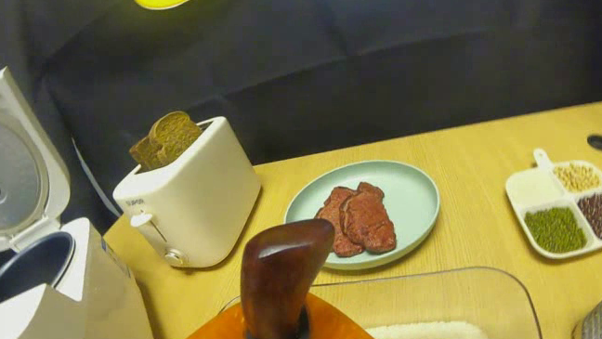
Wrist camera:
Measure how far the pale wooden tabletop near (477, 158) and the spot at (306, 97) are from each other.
0.37 m
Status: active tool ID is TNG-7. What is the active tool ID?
The active tool ID is TNG-7.
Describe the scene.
A light wooden table holds a white toaster with brown bread, a pale green plate with reddish-brown slices of meat, and a divided white dish of beans or grains. A white appliance stands on the left, and a clear container with something white in it is in front. Dark fabric hangs behind the table.
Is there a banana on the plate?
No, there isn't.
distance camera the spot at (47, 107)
0.80 m
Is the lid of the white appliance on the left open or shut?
It's open.
